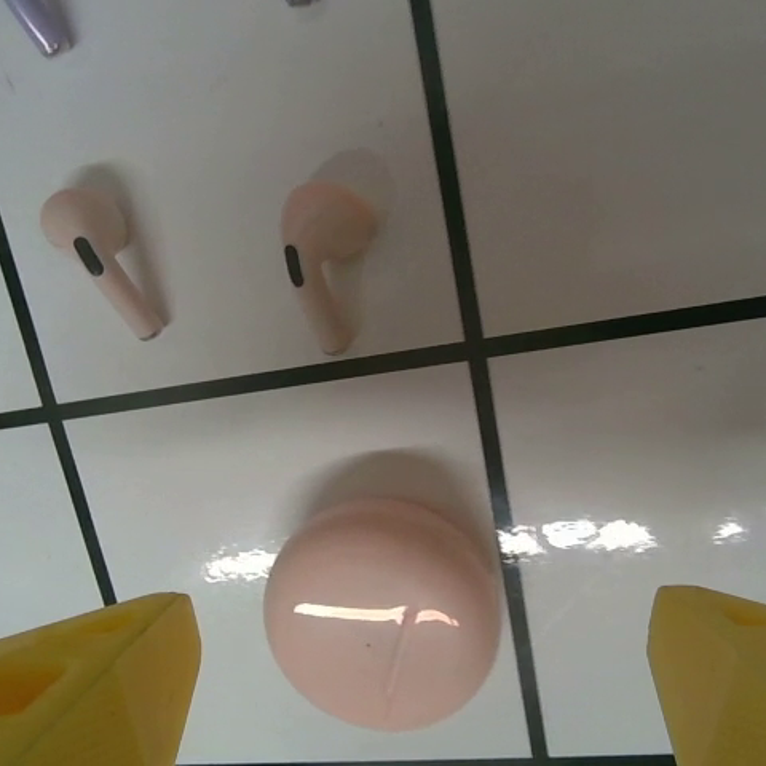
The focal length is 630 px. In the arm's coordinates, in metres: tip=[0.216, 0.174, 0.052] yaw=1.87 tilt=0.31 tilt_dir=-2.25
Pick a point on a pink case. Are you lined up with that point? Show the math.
Pink case: at (382, 613)
Where the gripper would land: (450, 528)
Gap right in the image ≈ -0.012 m
Gap up in the image ≈ -0.016 m
Image right, in the arm's axes = (cos(yaw), sin(yaw)) = (cos(1.87), sin(1.87)) = (-0.295, 0.956)
Image up, in the arm's axes = (-sin(yaw), cos(yaw)) = (-0.956, -0.295)
Move = gap right × image right + gap up × image up = -0.012 × (-0.295, 0.956) + (-0.016) × (-0.956, -0.295) = (0.019, -0.007) m
Goal = tip + move = (0.216, 0.174) + (0.019, -0.007) = (0.235, 0.167) m
Length of the move = √(0.019² + (-0.007)²) = 0.02025 m
Lined up (within 0.02 m)? 0.02025 ≥ 0.02, so no
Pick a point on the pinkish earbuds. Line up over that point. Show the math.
Pinkish earbuds: at (326, 240)
Where the gripper would land: (450, 528)
Gap right in the image ≈ -0.023 m
Gap up in the image ≈ 0.056 m
Image right, in the arm's axes = (cos(yaw), sin(yaw)) = (cos(1.87), sin(1.87)) = (-0.295, 0.956)
Image up, in the arm's axes = (-sin(yaw), cos(yaw)) = (-0.956, -0.295)
Move = gap right × image right + gap up × image up = -0.023 × (-0.295, 0.956) + 0.056 × (-0.956, -0.295) = (-0.047, -0.039) m
Goal = tip + move = (0.216, 0.174) + (-0.047, -0.039) = (0.169, 0.135) m
Length of the move = √((-0.047)² + (-0.039)²) = 0.061 m
Lined up before the move (within 0.02 m)? 0.061 ≥ 0.02, so no
